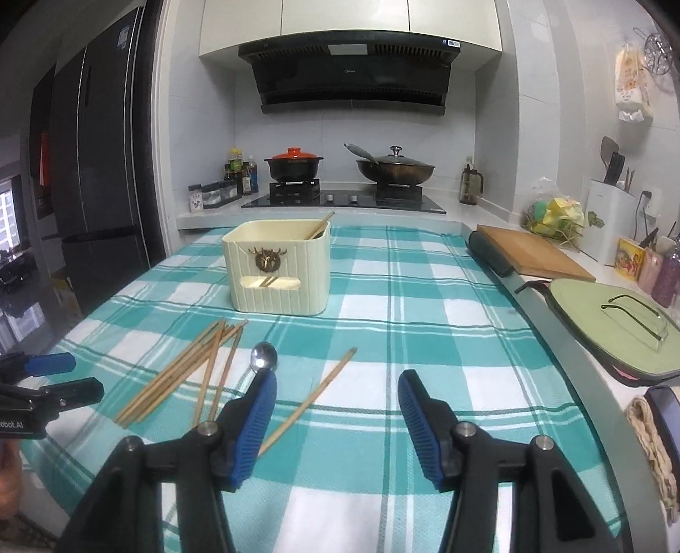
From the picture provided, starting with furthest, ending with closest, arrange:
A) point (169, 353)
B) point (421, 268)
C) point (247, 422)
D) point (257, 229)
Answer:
point (421, 268) → point (257, 229) → point (169, 353) → point (247, 422)

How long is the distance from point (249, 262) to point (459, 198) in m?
1.256

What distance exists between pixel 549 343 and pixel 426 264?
34.9 cm

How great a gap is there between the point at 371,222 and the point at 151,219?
2.647ft

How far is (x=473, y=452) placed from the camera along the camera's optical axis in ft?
0.196

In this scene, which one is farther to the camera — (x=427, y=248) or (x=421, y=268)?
(x=427, y=248)

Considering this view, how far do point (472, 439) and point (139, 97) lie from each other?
47.76 inches

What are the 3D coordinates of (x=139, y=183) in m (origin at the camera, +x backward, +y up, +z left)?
(-0.815, 0.367, 0.749)

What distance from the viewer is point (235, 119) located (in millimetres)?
1279

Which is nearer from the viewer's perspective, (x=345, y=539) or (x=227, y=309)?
(x=345, y=539)

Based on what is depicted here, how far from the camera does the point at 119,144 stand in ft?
2.499

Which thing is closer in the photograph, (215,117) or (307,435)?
(307,435)

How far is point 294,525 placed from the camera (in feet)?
0.491

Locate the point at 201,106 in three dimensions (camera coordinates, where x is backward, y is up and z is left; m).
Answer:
(-0.957, 0.763, 0.597)

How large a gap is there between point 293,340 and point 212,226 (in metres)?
0.734

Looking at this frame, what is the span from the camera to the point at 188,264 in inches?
25.17

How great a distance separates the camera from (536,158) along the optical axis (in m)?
0.764

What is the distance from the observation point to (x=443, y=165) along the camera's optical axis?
1.275 m

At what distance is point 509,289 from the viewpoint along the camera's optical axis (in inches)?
18.92

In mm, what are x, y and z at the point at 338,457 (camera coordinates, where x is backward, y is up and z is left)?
(-216, -163, 1)

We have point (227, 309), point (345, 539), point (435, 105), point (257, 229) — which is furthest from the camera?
point (435, 105)

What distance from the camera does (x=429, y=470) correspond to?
0.214 feet

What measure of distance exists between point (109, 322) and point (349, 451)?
0.487 meters
